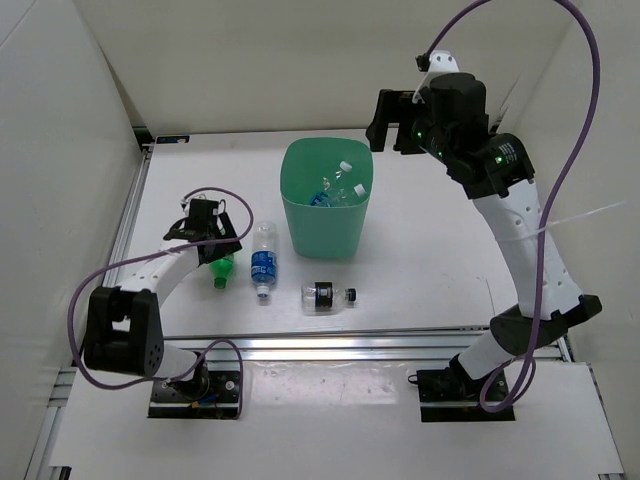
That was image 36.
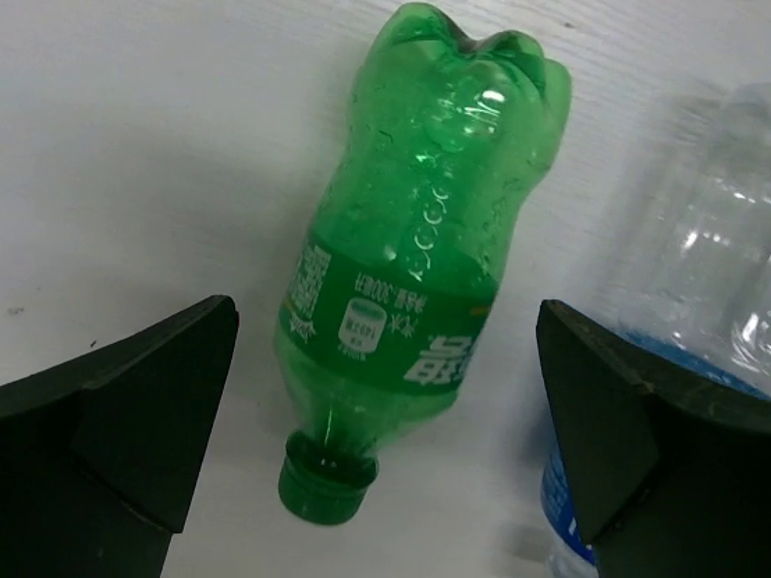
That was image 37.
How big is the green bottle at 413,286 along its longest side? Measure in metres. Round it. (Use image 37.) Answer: Somewhere around 0.15 metres.
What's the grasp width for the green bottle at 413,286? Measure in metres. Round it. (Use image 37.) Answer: It's about 0.05 metres across.
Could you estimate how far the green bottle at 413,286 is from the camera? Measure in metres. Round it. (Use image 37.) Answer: Maybe 0.14 metres.
